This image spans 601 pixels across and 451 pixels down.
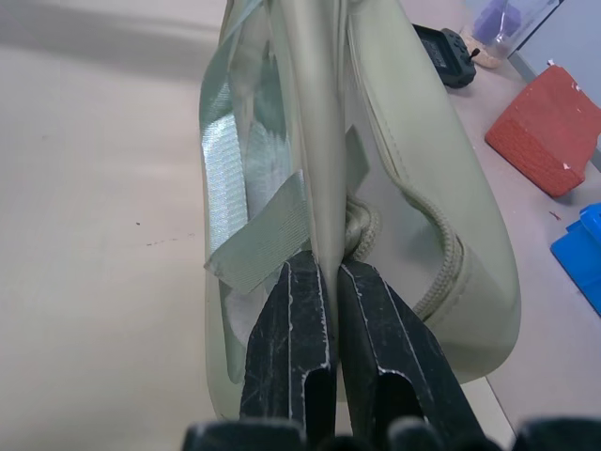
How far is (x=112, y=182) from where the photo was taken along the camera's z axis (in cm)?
25.0

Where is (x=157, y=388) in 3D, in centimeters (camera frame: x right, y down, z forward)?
(-7.4, 8.5, 19.5)

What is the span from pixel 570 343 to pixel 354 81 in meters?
0.342

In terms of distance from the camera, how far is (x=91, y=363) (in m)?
0.191

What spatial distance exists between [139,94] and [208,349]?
0.211 meters

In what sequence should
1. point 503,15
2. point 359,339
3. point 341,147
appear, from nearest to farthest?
1. point 359,339
2. point 341,147
3. point 503,15

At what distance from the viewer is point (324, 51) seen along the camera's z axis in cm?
10.2

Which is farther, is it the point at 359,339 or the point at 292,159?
the point at 292,159

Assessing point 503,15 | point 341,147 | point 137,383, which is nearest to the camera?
point 341,147

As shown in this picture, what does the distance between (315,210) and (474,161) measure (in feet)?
0.210

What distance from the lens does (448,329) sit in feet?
0.311

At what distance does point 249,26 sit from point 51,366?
191mm

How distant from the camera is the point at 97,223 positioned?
23.1cm

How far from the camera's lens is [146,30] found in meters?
0.341

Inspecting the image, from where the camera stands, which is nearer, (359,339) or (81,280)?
(359,339)

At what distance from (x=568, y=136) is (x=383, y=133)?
1.619ft

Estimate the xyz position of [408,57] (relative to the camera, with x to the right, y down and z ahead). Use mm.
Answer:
(40, -60, 132)

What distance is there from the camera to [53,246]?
0.702 ft

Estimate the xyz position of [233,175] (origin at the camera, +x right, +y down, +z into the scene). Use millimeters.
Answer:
(-30, -25, 178)

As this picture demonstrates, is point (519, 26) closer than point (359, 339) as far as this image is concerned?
No

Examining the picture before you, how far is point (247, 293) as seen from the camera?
0.137 metres

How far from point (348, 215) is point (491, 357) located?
0.208ft

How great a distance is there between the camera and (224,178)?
0.181 m
